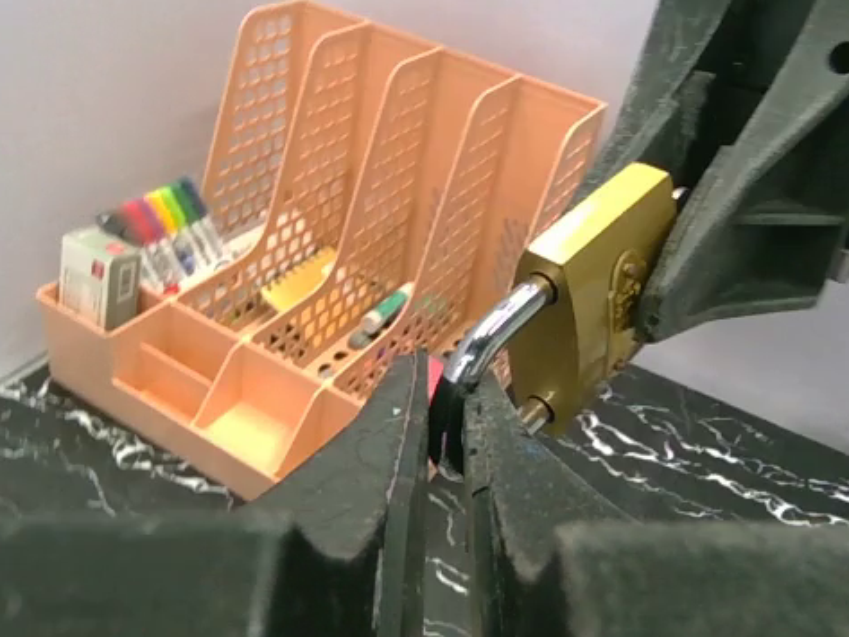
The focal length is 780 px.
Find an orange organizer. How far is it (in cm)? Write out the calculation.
Location: (401, 153)
Edges: (158, 442), (454, 50)
Span in pixels = √((454 − 158)² + (442 − 50)²) = 491 px
True span ≈ 42.0 cm
Distance from the camera = focal length × true span ÷ span in pixels = 780 × 42.0 ÷ 491 = 66.7 cm
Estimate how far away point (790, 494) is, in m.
0.709
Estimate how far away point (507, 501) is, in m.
0.083
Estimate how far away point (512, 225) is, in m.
0.733
